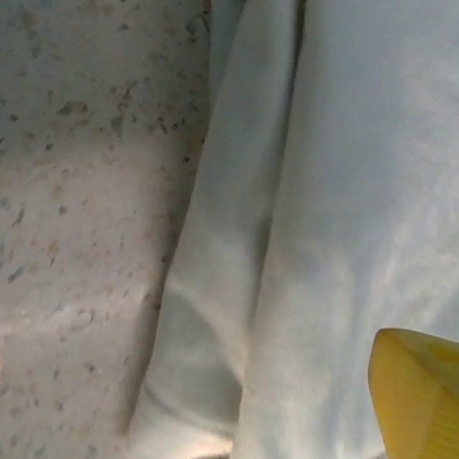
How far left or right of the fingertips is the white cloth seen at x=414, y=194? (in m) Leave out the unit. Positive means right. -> 0.055
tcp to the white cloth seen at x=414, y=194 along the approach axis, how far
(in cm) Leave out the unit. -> 3.8
